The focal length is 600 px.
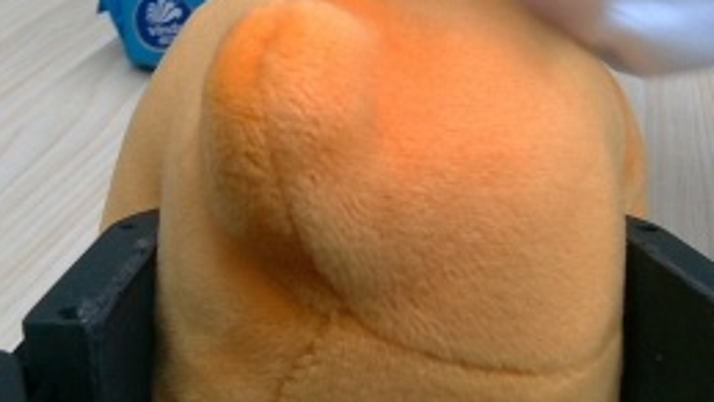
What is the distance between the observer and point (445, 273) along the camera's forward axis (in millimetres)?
63

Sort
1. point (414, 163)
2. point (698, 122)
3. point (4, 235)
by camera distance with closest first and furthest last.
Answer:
point (414, 163) < point (4, 235) < point (698, 122)

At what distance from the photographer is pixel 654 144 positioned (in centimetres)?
27.9

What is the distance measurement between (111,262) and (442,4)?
52 millimetres

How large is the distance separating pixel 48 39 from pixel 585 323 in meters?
0.34

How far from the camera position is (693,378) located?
0.07 m

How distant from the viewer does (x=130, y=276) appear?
0.235 ft

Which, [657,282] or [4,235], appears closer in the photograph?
[657,282]

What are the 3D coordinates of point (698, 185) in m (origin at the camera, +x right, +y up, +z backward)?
(0.143, 0.006, -0.259)

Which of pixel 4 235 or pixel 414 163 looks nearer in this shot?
pixel 414 163

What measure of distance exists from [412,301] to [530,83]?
28 mm

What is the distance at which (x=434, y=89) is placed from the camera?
65 mm

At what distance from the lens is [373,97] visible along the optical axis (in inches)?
2.44

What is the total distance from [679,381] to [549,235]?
0.03 meters

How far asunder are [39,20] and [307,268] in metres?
0.35

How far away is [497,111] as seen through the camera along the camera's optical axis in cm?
6.6

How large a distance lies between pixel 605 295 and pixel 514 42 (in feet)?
0.11

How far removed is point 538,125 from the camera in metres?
0.07

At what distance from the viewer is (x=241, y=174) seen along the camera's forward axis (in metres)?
0.06

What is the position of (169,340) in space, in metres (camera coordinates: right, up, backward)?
(-0.024, -0.018, -0.074)

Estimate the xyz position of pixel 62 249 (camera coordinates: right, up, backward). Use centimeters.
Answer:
(-10.8, -1.8, -21.3)

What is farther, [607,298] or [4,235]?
[4,235]

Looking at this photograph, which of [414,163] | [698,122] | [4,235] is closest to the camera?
[414,163]
